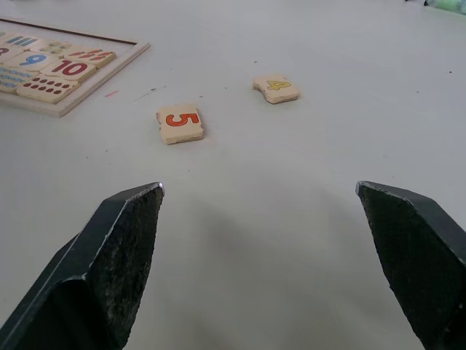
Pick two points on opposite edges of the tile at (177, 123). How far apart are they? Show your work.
True size ≈ 2.6 cm
Edges: (160, 126), (200, 120)
Size in pixels = sqrt((200 - 160)^2 + (126 - 120)^2) = 40 px
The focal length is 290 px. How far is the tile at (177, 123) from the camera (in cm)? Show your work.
Depth = focal length * true size / size in pixels = 290 * 2.6 / 40 = 18.9 cm
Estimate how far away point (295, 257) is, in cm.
12.3
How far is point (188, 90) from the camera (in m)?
0.223
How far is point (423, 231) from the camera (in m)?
0.067
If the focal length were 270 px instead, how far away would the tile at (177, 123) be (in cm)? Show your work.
Depth = focal length * true size / size in pixels = 270 * 2.6 / 40 = 17.6 cm
